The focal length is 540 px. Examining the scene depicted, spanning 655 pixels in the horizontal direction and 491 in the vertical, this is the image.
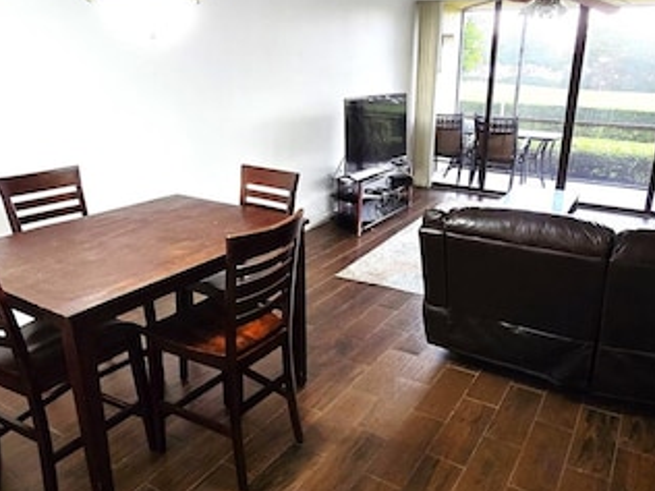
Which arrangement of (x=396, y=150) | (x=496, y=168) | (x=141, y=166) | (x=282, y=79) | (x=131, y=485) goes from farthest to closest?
(x=496, y=168) → (x=396, y=150) → (x=282, y=79) → (x=141, y=166) → (x=131, y=485)

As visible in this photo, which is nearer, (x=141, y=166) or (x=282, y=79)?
(x=141, y=166)

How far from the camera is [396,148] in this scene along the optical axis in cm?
559

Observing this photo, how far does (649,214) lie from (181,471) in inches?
204

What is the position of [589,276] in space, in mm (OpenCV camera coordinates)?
(1092, 129, 2159)

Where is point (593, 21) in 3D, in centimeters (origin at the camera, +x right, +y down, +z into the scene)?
(267, -223, 519)

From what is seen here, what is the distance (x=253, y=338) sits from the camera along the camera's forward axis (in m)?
2.01

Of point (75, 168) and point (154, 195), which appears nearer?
point (75, 168)

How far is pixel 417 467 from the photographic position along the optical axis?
2064mm

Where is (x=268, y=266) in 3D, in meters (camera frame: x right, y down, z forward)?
(-0.19, 0.07, 1.87)

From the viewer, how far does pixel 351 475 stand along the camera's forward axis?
2.03 metres

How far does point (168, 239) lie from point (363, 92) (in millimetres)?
3910

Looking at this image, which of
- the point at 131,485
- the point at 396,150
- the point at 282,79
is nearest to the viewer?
the point at 131,485

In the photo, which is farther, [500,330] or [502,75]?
[502,75]

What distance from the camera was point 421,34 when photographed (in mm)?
6235

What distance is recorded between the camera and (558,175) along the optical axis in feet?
19.1

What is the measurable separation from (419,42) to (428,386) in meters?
4.83

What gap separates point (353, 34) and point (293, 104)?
1170 millimetres

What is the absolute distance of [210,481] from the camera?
2.03 m

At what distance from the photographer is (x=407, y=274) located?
394cm

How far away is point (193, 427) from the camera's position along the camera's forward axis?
2.35 meters

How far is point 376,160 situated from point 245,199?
269 centimetres

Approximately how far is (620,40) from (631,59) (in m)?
0.22
